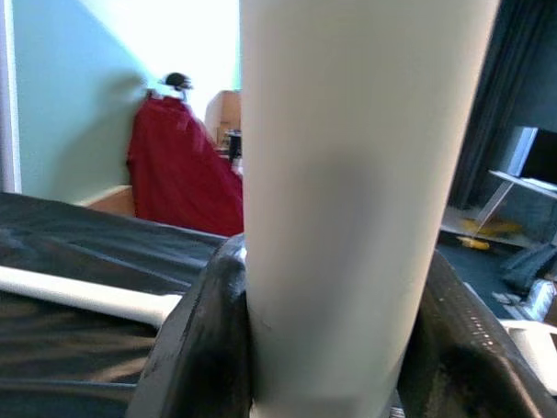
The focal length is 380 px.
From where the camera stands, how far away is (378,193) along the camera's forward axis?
0.054 meters

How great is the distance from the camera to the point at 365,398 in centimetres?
6.7

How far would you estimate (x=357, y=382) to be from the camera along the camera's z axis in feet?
0.213

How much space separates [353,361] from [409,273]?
0.018m

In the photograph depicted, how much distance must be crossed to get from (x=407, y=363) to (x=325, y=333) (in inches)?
0.75

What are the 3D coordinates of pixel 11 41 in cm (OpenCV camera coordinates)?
(-58.8, -36.9, 82.8)

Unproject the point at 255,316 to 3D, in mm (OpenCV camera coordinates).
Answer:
(-4, 19, 65)

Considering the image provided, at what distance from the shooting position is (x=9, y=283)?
0.515 meters

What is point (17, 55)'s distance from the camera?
0.845m

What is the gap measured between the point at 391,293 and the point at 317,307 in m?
0.012

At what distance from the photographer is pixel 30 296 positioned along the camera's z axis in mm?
520

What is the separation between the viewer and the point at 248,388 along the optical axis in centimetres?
6.9

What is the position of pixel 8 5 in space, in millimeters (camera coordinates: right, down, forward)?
(-578, -435, 807)

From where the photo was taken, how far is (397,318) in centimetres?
6.1

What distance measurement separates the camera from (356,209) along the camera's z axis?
5.4 centimetres

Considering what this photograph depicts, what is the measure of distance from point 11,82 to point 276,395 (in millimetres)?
1026

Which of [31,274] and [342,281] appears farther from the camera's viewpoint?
[31,274]

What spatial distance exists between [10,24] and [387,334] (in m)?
1.054

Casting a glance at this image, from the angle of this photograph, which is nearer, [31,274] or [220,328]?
[220,328]

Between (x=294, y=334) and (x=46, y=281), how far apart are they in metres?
0.567

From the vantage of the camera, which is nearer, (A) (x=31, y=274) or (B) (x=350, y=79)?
(B) (x=350, y=79)
